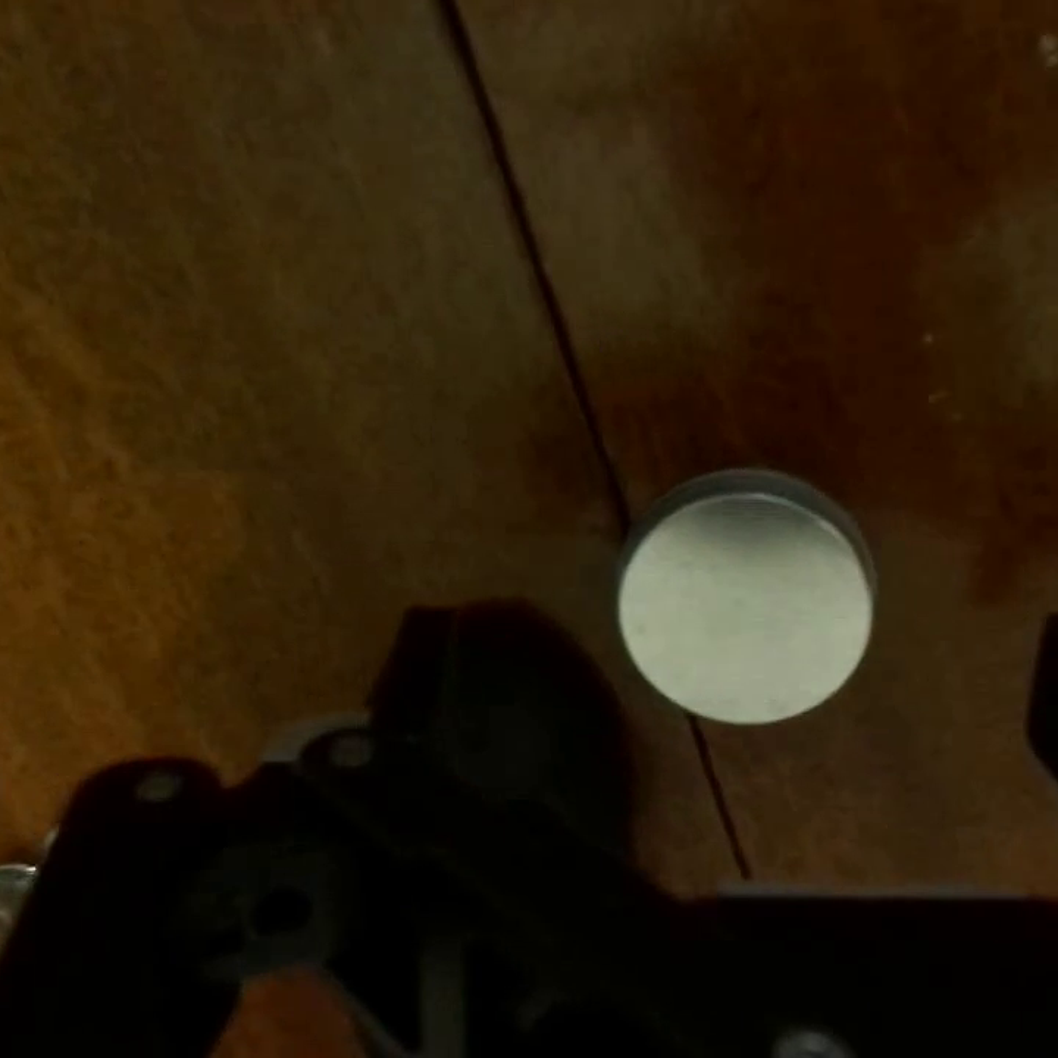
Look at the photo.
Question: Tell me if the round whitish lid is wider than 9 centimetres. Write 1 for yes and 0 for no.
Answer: 0

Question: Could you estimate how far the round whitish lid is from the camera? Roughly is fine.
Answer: 18 centimetres

